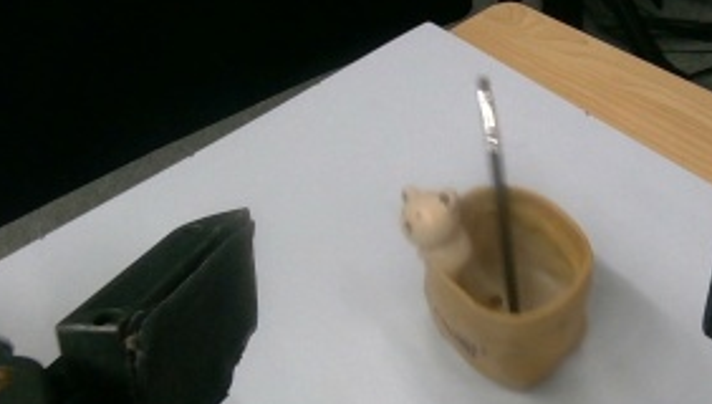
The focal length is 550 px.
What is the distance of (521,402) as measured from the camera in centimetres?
26.2

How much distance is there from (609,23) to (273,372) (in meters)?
1.459

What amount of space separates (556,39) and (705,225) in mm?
247

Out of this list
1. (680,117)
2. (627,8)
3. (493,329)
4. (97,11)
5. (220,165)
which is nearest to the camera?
(493,329)

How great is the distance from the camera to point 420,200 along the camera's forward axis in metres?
0.234

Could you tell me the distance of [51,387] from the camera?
0.218 ft

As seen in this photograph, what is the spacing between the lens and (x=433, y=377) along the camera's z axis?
0.284 metres

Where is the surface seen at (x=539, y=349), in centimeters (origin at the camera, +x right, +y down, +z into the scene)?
(8.1, 6.6, 23.3)

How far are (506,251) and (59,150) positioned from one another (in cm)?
107.8

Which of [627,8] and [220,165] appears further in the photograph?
[627,8]

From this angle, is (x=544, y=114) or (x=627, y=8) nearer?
(x=544, y=114)

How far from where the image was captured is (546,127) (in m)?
0.380

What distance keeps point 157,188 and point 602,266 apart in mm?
334

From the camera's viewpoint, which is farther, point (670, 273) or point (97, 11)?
point (97, 11)

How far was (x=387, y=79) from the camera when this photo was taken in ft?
1.529

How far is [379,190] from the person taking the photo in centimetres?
38.4

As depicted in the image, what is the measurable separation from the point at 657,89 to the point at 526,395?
0.277 meters

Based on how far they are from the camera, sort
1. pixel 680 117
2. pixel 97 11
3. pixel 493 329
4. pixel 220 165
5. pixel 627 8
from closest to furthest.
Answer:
pixel 493 329 < pixel 680 117 < pixel 220 165 < pixel 97 11 < pixel 627 8

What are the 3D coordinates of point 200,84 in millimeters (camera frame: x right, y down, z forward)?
(-314, -241, 1179)

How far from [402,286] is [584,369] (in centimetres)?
11.3

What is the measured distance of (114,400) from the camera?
0.068 metres

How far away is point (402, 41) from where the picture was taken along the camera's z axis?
49.8cm

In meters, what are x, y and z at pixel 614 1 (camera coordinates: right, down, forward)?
(0.612, -0.476, 1.237)
